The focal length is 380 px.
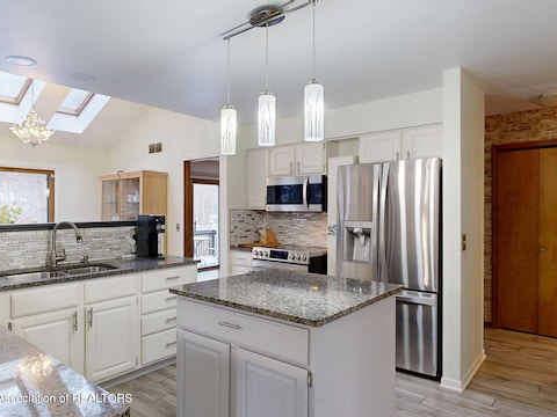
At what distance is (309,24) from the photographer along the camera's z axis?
2.22 m

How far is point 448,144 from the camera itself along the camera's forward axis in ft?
10.0

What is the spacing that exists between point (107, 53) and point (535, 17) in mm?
2614

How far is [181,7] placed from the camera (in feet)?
6.45

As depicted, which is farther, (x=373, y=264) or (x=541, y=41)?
(x=373, y=264)

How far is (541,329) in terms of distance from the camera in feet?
14.4

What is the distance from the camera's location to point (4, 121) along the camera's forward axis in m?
5.26

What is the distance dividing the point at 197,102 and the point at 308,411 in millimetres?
3047

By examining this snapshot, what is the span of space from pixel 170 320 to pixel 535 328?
13.0ft

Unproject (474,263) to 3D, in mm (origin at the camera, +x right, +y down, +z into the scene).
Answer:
(1674, 475, 3398)

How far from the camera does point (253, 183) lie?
4.85 metres

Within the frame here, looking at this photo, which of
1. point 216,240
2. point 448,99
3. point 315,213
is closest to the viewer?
point 448,99

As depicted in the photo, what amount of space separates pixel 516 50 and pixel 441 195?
1123 millimetres

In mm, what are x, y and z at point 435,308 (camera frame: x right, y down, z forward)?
(1260, 811, 3161)

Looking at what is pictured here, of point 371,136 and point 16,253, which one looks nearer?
point 16,253

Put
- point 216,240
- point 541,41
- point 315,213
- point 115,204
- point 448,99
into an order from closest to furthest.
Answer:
point 541,41 < point 448,99 < point 315,213 < point 115,204 < point 216,240

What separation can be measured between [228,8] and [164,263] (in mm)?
2022

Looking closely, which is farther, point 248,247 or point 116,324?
point 248,247

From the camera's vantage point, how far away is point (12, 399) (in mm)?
874

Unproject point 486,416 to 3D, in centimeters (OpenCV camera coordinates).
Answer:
(139, 140, 266)

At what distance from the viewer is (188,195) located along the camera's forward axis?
5.62 metres

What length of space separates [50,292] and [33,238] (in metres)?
0.64

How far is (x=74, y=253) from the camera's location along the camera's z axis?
303 cm
